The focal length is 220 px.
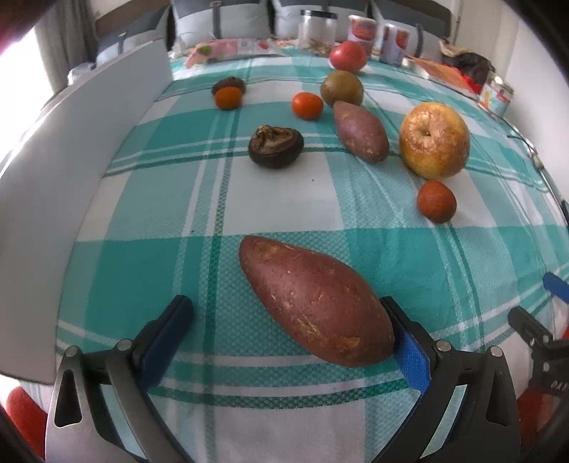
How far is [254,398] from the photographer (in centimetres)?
8.5

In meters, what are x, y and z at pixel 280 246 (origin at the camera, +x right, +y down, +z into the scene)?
(0.000, 0.005, 0.098)

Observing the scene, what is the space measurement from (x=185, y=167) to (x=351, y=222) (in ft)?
0.452

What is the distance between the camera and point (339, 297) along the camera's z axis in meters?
0.077

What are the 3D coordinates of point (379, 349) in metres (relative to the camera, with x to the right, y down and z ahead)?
(0.039, 0.045, 0.073)

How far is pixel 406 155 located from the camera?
0.152 meters

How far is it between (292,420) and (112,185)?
0.231m

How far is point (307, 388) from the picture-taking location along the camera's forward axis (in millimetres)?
87

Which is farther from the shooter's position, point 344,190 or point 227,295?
point 344,190

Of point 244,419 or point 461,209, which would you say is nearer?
point 244,419

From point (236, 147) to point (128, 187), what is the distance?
0.104 meters

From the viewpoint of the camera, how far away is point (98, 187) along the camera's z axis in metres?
0.161

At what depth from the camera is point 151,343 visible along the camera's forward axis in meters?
0.066

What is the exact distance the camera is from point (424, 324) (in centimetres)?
9.9

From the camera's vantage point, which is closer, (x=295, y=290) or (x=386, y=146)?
(x=295, y=290)

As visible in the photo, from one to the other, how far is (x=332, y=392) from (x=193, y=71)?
20.43 inches

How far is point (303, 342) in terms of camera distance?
81 millimetres

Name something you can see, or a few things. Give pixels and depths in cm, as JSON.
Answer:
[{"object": "checked cloth", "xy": [149, 199], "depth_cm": 14.9}, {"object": "sweet potato", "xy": [316, 303], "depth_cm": 7.8}]
